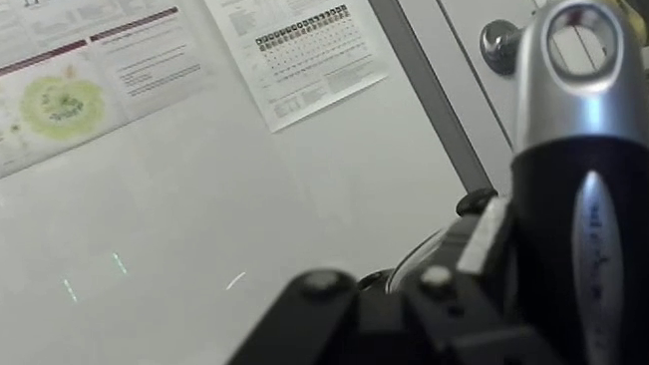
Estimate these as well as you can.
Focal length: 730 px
<question>Who is nearer to the camera, the surface at 631,323 or the surface at 302,230?
1: the surface at 631,323
2: the surface at 302,230</question>
<answer>1</answer>
<question>The surface at 276,352 or the surface at 643,270: which one is nearer the camera?
1: the surface at 276,352
2: the surface at 643,270</question>
<answer>1</answer>
<question>Which object has the greater depth, the surface at 479,5 or the black handle at 586,214?
1: the black handle at 586,214
2: the surface at 479,5</question>
<answer>2</answer>
<question>Looking at this photo, is the surface at 600,147 or the surface at 197,203 farther from where the picture was taken?
1: the surface at 600,147
2: the surface at 197,203</question>
<answer>2</answer>
<question>Find the distance between the surface at 302,230 and the black handle at 586,214.
1: 153.2 cm
2: 221.8 cm</question>
<answer>1</answer>
